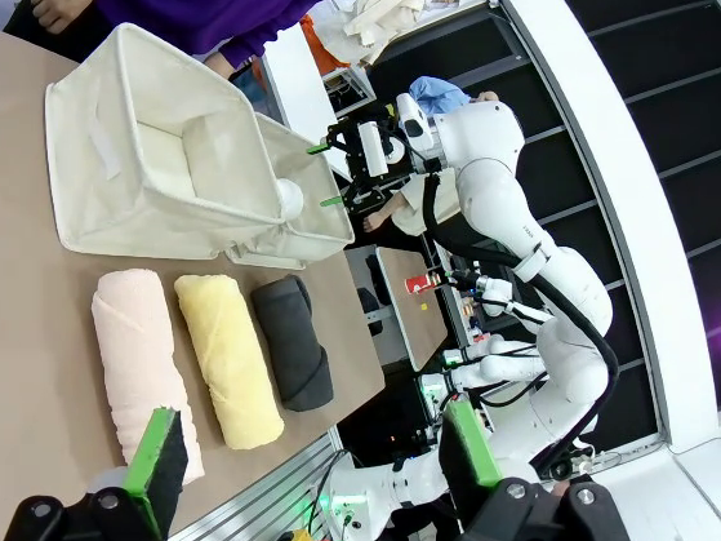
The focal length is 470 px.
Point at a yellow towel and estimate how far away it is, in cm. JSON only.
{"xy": [212, 304], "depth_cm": 55.0}
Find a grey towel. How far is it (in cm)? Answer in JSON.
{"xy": [280, 301], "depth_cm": 70.9}
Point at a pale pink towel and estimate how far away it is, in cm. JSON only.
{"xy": [143, 381], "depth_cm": 41.0}
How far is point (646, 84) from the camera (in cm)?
315.1
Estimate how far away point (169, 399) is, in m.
0.42
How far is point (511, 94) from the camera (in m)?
3.94
